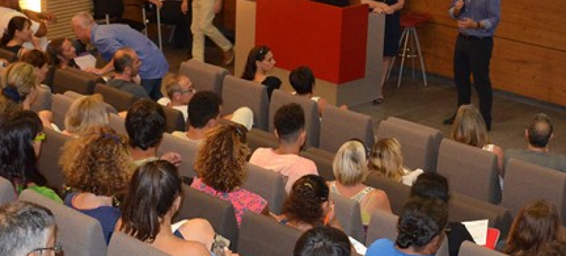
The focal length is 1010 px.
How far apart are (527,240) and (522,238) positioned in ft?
0.10

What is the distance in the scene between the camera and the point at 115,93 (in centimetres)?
789

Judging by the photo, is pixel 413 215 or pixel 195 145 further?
pixel 195 145

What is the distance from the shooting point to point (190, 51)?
13.0 m

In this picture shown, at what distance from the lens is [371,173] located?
646 centimetres

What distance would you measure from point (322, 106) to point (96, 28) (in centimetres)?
262

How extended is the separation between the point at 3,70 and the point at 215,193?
3.22 metres

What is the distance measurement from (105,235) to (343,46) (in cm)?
632

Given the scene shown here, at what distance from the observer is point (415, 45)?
12.3 m

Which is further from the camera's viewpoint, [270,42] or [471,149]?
[270,42]

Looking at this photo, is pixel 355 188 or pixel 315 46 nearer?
pixel 355 188

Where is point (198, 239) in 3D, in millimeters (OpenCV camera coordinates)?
(-385, 508, 4577)

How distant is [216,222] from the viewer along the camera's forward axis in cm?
521

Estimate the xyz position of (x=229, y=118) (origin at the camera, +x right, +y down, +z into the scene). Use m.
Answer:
(-0.41, -0.07, 7.77)

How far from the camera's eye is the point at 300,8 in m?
11.1

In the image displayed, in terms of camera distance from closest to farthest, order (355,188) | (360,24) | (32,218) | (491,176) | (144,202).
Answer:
(32,218) < (144,202) < (355,188) < (491,176) < (360,24)

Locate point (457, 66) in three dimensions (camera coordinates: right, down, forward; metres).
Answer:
(1.81, -0.64, 10.61)

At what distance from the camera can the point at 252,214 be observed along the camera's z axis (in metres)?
5.05

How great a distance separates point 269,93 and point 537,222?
13.4ft

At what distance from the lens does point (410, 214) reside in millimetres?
4750

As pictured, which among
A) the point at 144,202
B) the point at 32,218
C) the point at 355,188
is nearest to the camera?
the point at 32,218

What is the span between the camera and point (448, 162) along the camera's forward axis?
7255mm

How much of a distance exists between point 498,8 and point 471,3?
0.28m
